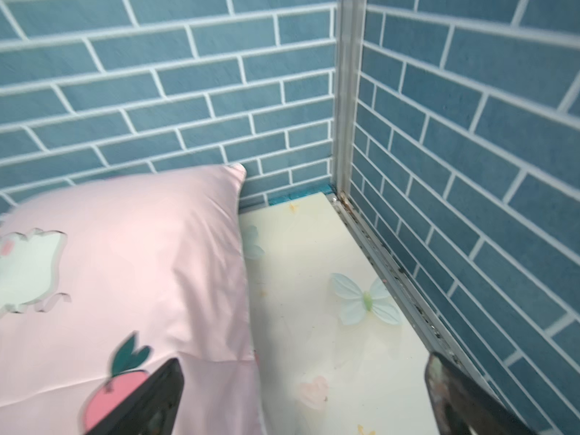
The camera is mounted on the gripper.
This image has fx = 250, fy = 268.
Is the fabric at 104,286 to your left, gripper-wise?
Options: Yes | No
Yes
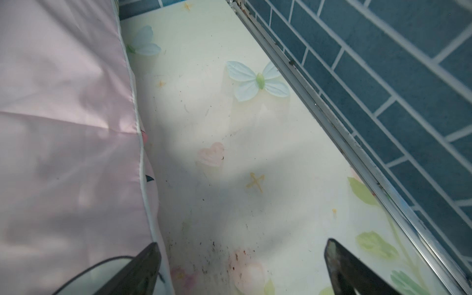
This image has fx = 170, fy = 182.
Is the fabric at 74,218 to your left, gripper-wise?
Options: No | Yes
Yes
